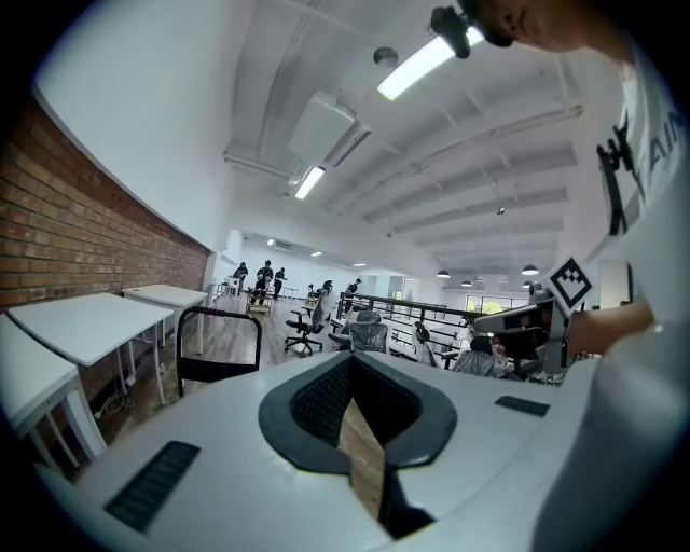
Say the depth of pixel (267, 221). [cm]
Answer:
approximately 375.7 cm
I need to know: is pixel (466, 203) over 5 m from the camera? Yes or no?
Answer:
no
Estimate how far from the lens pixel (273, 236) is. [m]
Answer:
approximately 3.836 m
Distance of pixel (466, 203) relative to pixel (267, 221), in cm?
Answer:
approximately 502.2 cm
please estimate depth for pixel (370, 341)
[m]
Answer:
approximately 1.987 m
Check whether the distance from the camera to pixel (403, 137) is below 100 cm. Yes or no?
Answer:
no
